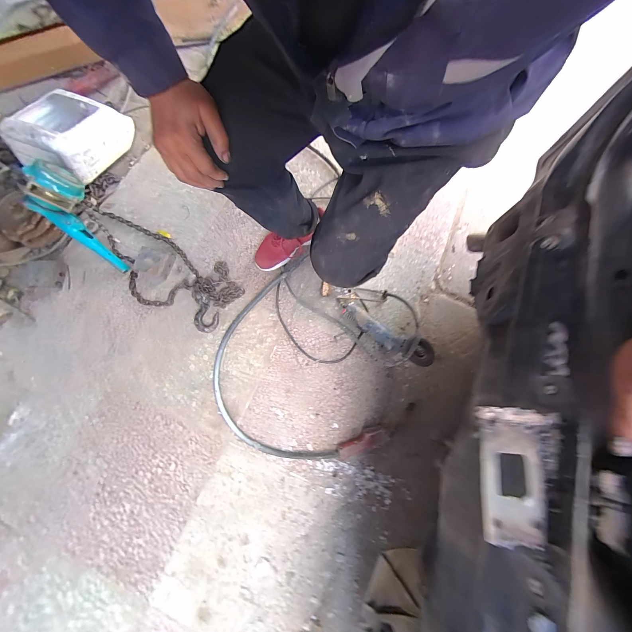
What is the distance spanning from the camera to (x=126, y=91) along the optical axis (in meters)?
1.096

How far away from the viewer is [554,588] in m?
0.275

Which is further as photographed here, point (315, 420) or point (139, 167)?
point (139, 167)

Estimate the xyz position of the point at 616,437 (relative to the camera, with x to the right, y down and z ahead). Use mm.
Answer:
(305, 123, 270)

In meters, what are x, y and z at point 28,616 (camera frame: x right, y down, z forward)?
(-0.704, 0.735, 0.653)

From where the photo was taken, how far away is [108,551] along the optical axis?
0.688 m

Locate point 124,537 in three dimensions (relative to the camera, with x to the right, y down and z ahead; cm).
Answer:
(-50.0, 57.9, 69.8)

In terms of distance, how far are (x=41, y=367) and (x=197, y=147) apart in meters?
0.861

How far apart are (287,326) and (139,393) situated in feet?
1.570

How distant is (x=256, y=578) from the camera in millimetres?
676

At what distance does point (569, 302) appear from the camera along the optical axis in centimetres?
35.5

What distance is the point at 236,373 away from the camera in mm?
812

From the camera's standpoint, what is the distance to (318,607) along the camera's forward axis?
667mm

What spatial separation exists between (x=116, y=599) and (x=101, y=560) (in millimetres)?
97

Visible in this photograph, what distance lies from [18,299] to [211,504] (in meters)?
0.879

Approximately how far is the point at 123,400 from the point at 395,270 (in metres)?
0.947

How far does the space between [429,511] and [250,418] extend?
55.2 centimetres

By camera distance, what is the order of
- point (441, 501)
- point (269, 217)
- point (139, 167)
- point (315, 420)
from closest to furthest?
point (441, 501)
point (269, 217)
point (315, 420)
point (139, 167)

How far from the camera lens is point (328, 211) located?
1.731 feet

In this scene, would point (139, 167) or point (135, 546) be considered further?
point (139, 167)

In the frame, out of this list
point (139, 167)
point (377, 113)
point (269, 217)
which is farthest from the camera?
point (139, 167)

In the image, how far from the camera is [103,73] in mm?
1108

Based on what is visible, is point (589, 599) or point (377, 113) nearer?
point (589, 599)
